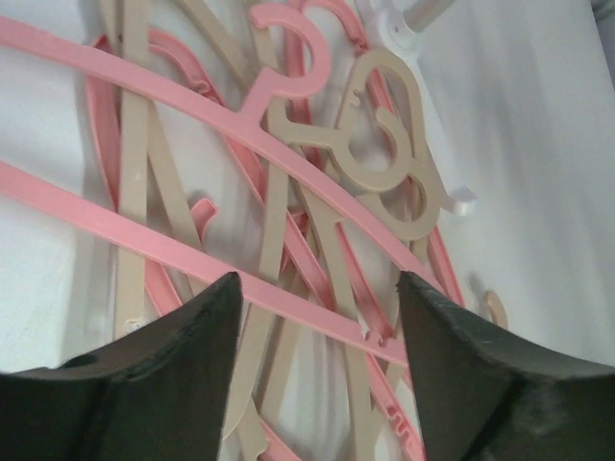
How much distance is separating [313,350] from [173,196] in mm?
152

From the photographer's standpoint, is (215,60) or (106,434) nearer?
(106,434)

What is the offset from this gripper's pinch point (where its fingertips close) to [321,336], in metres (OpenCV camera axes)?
(0.006, 0.064, 0.171)

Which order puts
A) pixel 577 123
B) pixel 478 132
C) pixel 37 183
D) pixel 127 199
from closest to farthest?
pixel 37 183, pixel 127 199, pixel 478 132, pixel 577 123

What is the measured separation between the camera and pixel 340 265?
12.51 inches

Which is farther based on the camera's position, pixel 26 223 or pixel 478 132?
pixel 478 132

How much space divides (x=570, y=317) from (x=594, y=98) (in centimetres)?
37.7

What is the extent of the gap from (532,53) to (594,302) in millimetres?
353

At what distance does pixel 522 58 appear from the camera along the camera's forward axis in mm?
556

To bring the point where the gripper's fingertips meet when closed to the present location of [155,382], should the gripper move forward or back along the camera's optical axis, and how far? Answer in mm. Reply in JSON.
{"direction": "back", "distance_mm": 78}

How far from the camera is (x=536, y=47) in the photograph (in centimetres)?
58.1

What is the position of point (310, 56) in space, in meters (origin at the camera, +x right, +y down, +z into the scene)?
(0.003, -0.146, 0.346)

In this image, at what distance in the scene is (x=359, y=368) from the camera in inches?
12.29

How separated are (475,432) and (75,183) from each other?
10.66 inches

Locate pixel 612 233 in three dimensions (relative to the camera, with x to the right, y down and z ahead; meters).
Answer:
(0.436, 0.005, 0.567)

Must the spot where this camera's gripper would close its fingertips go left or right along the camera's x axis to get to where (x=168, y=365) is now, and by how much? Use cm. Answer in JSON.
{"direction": "left", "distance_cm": 3.1}

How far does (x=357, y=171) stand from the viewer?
0.339 m

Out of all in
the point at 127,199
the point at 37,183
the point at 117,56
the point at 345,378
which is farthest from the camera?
the point at 345,378

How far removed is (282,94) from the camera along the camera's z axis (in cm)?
32.2

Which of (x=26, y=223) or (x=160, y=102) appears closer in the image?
(x=26, y=223)

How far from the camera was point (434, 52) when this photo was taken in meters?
0.467

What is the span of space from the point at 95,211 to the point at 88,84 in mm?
98

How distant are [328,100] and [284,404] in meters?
0.259

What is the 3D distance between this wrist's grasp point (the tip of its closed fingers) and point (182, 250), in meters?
0.136

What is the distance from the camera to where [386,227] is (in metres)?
0.342

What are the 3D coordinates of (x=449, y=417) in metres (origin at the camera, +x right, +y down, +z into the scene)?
(0.031, 0.041, 0.088)

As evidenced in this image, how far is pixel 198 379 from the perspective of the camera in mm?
95
